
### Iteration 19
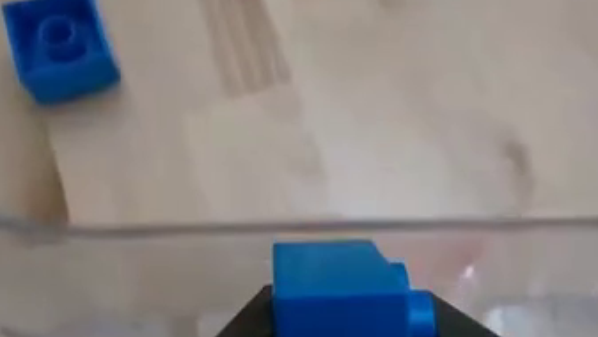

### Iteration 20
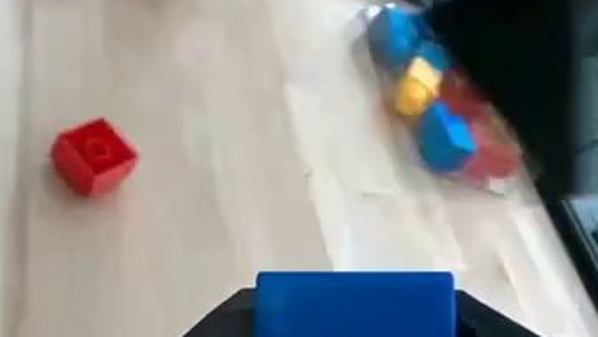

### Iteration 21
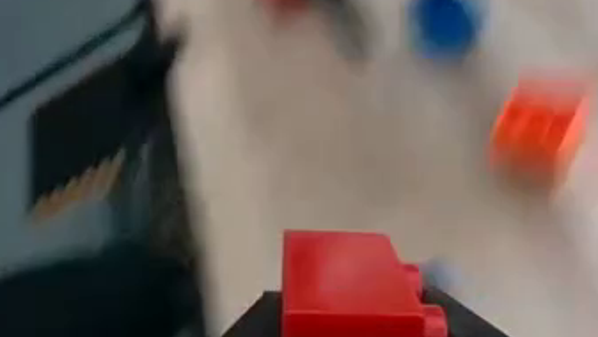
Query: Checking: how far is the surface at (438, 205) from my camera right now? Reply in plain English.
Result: About 28.2 cm from the camera.
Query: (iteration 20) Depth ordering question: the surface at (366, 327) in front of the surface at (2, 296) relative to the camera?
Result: Yes
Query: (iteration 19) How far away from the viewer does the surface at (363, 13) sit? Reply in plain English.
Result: The surface at (363, 13) sits about 24.0 cm away.
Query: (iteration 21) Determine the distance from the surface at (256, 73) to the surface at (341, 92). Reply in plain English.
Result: They're about 6.9 cm apart.
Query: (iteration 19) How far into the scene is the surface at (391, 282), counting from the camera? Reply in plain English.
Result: 8.3 cm or so.
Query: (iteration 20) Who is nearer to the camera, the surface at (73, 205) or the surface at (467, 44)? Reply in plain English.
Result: The surface at (467, 44).
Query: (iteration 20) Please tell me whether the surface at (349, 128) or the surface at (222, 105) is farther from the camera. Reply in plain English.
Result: The surface at (349, 128) is the farther one.
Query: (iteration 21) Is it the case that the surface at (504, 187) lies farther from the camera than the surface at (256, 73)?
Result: No
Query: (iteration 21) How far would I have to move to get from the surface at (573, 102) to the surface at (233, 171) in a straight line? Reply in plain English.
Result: ~19.1 cm
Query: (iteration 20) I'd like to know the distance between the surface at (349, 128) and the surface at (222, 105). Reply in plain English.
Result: I'd say 11.8 cm.
